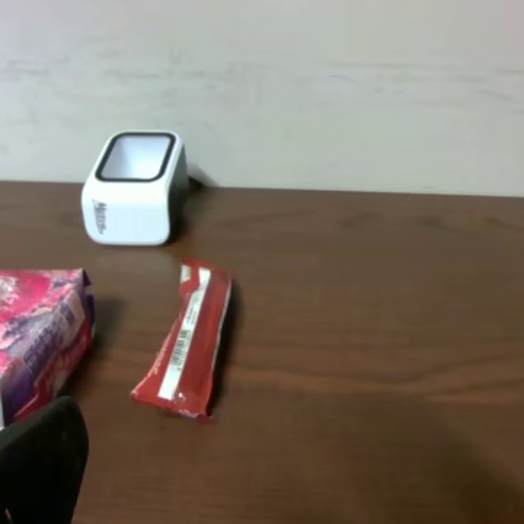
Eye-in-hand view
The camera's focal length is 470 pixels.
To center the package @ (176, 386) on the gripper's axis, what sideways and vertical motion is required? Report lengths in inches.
left 3.3, down 4.7
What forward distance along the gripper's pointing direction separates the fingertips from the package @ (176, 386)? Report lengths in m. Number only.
0.159
